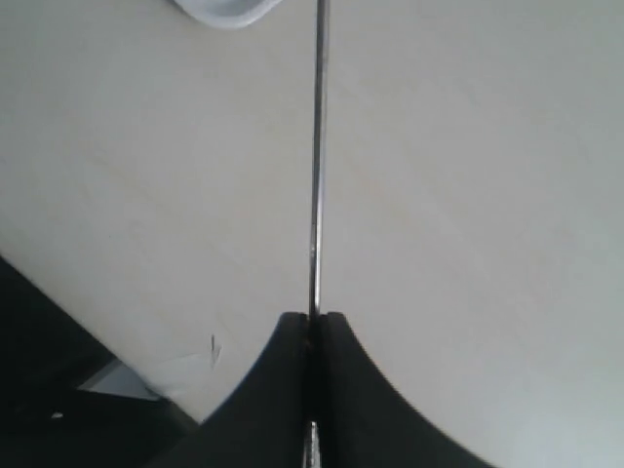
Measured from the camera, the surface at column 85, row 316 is 0.267m away.
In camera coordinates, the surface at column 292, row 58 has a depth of 0.293m.
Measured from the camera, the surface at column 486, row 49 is 0.313m away.
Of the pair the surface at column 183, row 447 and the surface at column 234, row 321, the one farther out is the surface at column 234, row 321.
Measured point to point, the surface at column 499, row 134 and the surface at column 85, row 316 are 0.272m apart.
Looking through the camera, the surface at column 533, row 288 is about 0.308m away.
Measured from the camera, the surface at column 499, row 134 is 0.310m away.
